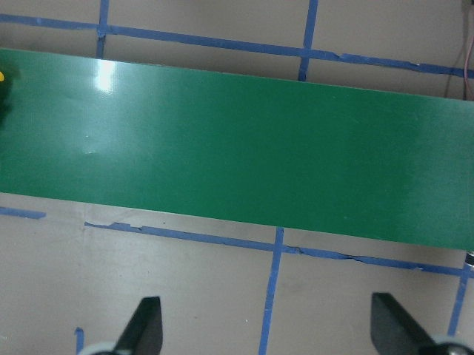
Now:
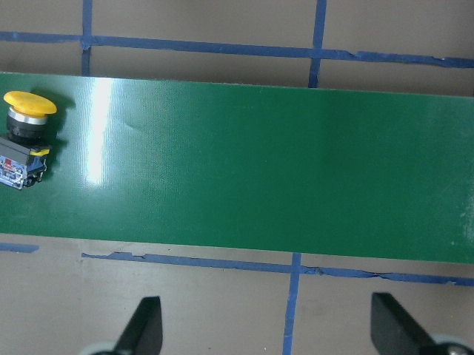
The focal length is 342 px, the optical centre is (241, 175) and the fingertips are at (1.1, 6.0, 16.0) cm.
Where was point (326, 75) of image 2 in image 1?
[313, 73]
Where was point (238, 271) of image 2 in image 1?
[226, 247]
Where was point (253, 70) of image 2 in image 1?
[250, 64]
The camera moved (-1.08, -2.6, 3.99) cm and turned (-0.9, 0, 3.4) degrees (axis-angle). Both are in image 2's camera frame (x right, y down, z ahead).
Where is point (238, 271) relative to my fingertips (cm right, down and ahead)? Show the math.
Match in image 1: (226, 247)
Lens distortion: small
Without the rotation = (226, 247) rotated by (0.9, 0, -3.4) degrees = (230, 242)
Shift in y = 242 - 271 = -29 px
Pixels from centre = 242 - 175 = 67 px
Depth = (focal length * move down - pixels from centre * move ahead) / shift = (342 * (-2.6) - 67 * 3.99) / (-29) = (-889.2 - 267.33) / (-29) = -1156.53 / (-29) = 39.9 cm
Right of the camera = (x - centre x) * depth / focal length = (238 - 241) * 39.9 / 342 = -0.3 cm
Down from the camera = (y - centre y) * depth / focal length = (271 - 175) * 39.9 / 342 = 11.2 cm
From the fingertips = (right, down, depth) - fingertips = (-0.3, 11.2, 39.9) - (1.1, 6.0, 16.0) = (-1.4, 5.2, 23.9) cm
Between the fingers? no
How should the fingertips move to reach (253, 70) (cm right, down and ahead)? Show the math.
Match in image 1: (250, 64)
Lens distortion: small
Without the rotation = (250, 64) rotated by (0.9, 0, -3.4) degrees = (243, 58)
Shift in y = 58 - 70 = -12 px
Pixels from centre = 58 - 175 = -117 px
Depth = (focal length * move down - pixels from centre * move ahead) / shift = (342 * (-2.6) - (-117) * 3.99) / (-12) = (-889.2 - (-466.83)) / (-12) = -422.37 / (-12) = 35.2 cm
Right of the camera = (x - centre x) * depth / focal length = (253 - 241) * 35.2 / 342 = 1.2 cm
Down from the camera = (y - centre y) * depth / focal length = (70 - 175) * 35.2 / 342 = -10.8 cm
From the fingertips = (right, down, depth) - fingertips = (1.2, -10.8, 35.2) - (1.1, 6.0, 16.0) = (0.1, -16.8, 19.2) cm
Between the fingers? no
